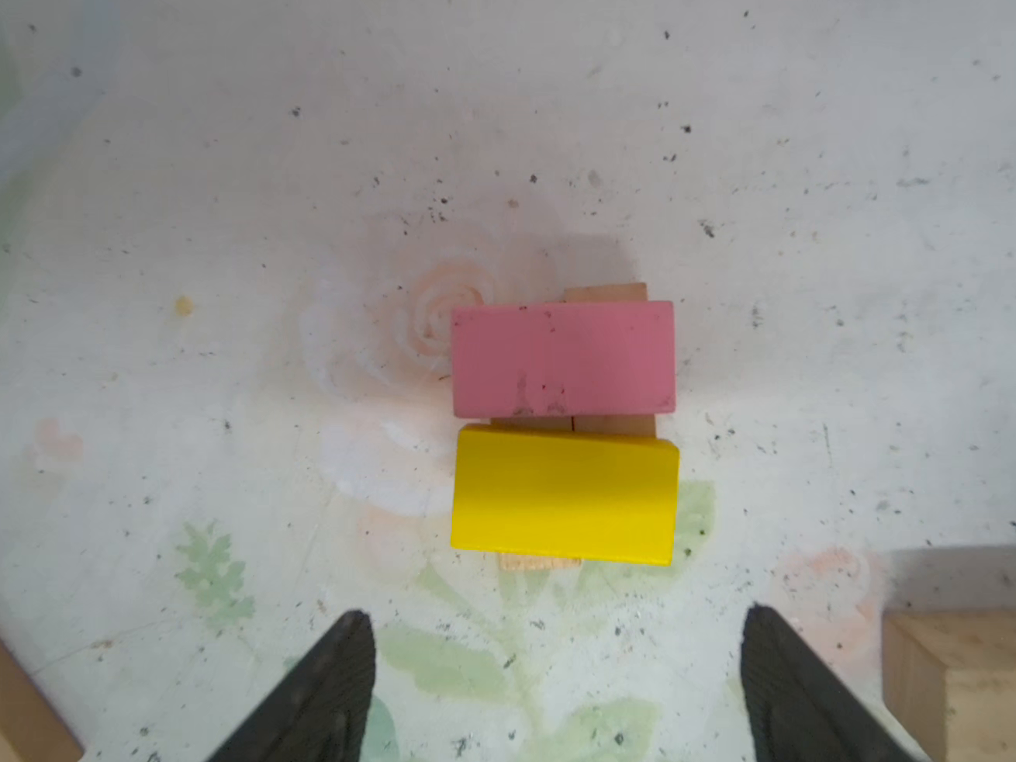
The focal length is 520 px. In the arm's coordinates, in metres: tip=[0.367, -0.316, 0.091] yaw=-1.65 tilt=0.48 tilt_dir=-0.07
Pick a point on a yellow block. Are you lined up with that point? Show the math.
Yellow block: pixel (564, 497)
Going straight down, the gripper lands at: (557, 550)
Gap right in the picture ~ 0.002 m
Gap up in the picture ~ 0.014 m
Picture right, in the arm's axes = (cos(yaw), sin(yaw)) = (cos(-1.65), sin(-1.65)) = (-0.079, -0.997)
Picture up, in the arm's axes = (-sin(yaw), cos(yaw)) = (0.997, -0.079)
Move = gap right * picture right + gap up * picture up = 0.002 * (-0.079, -0.997) + 0.014 * (0.997, -0.079) = (0.014, -0.003) m
Goal = tip + move = (0.367, -0.316) + (0.014, -0.003) = (0.381, -0.319) m
Length of the move = sqrt(0.014**2 + (-0.003)**2) = 0.014 m
Lined up (within 0.02 m)? 0.014 < 0.02, so yes
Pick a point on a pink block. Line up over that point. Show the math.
Pink block: pixel (562, 358)
Going straight down, the gripper lands at: (557, 550)
Gap right in the picture ~ 0.001 m
Gap up in the picture ~ 0.049 m
Picture right, in the arm's axes = (cos(yaw), sin(yaw)) = (cos(-1.65), sin(-1.65)) = (-0.079, -0.997)
Picture up, in the arm's axes = (-sin(yaw), cos(yaw)) = (0.997, -0.079)
Move = gap right * picture right + gap up * picture up = 0.001 * (-0.079, -0.997) + 0.049 * (0.997, -0.079) = (0.049, -0.005) m
Goal = tip + move = (0.367, -0.316) + (0.049, -0.005) = (0.416, -0.321) m
Length of the move = sqrt(0.049**2 + (-0.005)**2) = 0.049 m
Lined up before the move (within 0.02 m)? 0.049 >= 0.02, so no
